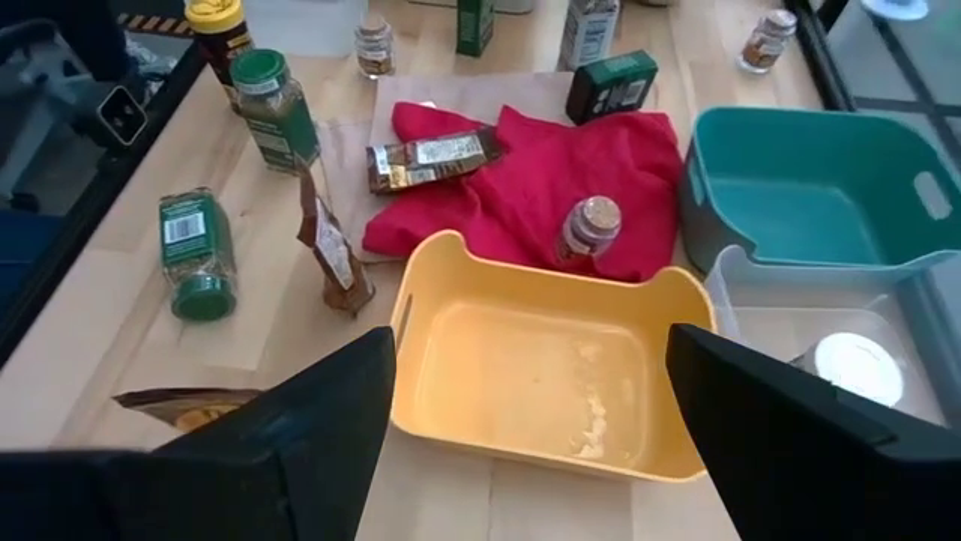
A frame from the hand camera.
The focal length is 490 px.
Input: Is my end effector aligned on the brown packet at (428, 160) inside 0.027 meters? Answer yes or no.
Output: No
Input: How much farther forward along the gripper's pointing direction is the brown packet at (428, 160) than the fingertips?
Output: The brown packet at (428, 160): 36.2 centimeters.
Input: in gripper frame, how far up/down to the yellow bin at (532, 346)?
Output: It's 13.7 centimeters down in the gripper's frame.
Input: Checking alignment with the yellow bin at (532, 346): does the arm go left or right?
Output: Hmm, right.
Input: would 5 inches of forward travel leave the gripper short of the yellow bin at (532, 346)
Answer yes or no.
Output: Yes
